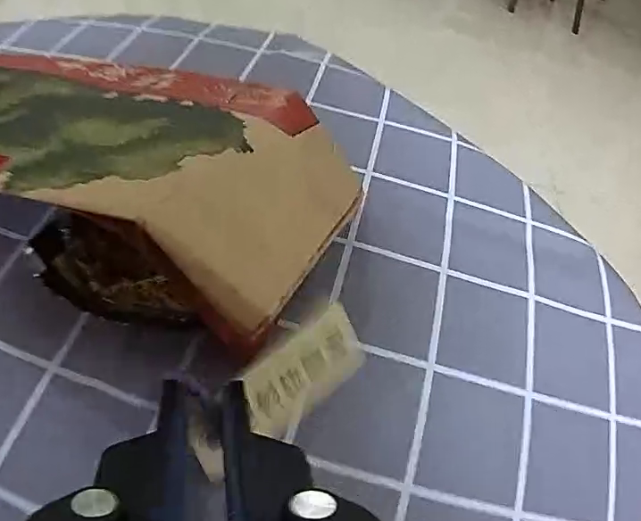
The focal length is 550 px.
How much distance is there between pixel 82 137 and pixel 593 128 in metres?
1.97

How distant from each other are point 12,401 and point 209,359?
51mm

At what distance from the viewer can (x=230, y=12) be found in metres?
1.86

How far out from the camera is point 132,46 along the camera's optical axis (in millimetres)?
239

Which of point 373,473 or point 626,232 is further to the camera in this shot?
point 626,232

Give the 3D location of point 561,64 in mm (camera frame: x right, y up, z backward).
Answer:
(1044, 797, -2059)

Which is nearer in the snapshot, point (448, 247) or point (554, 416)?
point (554, 416)

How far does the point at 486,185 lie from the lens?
206 millimetres

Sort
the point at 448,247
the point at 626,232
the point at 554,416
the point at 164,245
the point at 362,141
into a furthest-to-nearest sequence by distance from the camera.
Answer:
the point at 626,232 → the point at 362,141 → the point at 448,247 → the point at 554,416 → the point at 164,245

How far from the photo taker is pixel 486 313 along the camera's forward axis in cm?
16.4

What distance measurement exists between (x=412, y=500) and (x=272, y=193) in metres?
0.08

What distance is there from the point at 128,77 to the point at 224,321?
94 mm

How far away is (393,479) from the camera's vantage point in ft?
0.41

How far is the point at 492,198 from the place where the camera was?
20.1cm

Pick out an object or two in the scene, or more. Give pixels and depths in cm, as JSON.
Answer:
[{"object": "dark crumpled packet", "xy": [110, 272], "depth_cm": 13.2}, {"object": "flattened cardboard box", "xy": [146, 156], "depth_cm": 12.8}, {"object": "small pale paper scrap", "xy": [303, 367], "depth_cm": 13.8}]

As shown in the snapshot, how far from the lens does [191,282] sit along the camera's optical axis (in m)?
0.12

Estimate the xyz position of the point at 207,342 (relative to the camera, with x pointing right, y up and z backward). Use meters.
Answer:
(-0.029, -0.021, -0.139)

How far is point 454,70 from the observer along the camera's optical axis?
1.80 metres
